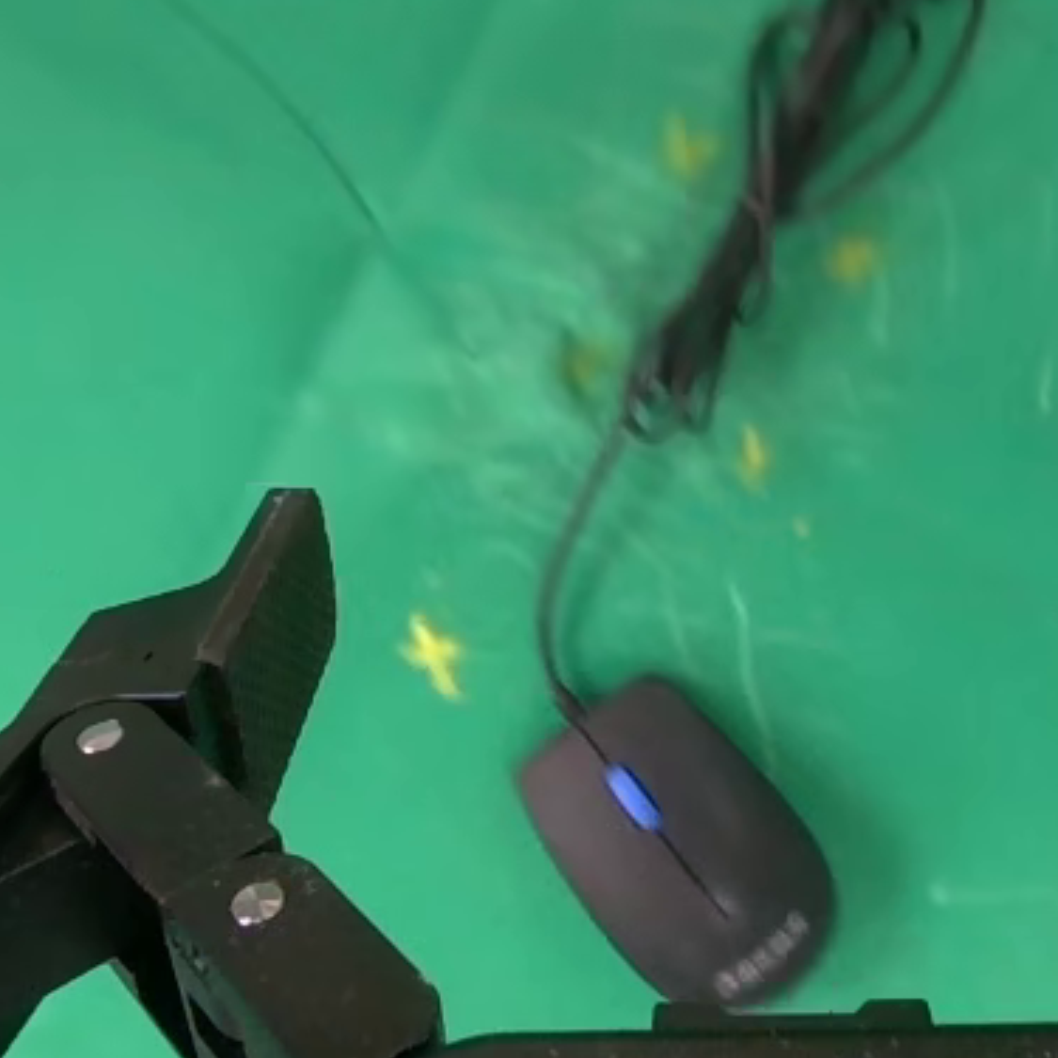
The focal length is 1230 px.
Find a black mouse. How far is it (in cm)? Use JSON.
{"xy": [684, 847], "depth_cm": 31.5}
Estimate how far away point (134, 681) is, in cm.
10.9
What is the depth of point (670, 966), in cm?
32.2
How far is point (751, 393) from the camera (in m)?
0.310
